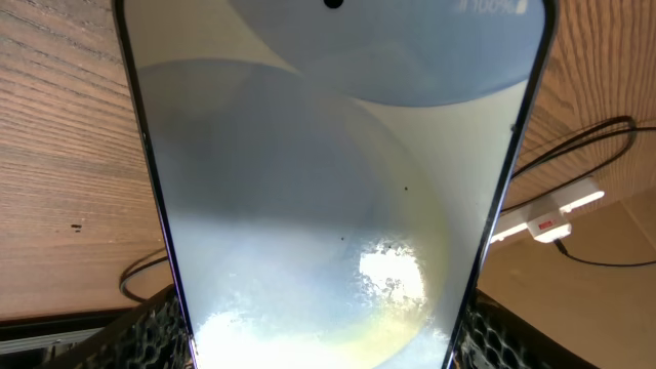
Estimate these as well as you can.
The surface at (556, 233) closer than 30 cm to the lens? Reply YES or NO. NO.
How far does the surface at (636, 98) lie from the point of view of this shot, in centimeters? 27.4 cm.
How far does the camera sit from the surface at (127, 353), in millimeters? 64 mm.
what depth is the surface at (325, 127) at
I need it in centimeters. 6.4 cm.
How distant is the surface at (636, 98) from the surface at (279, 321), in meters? 0.344 m.
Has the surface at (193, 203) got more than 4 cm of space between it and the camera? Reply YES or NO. YES.
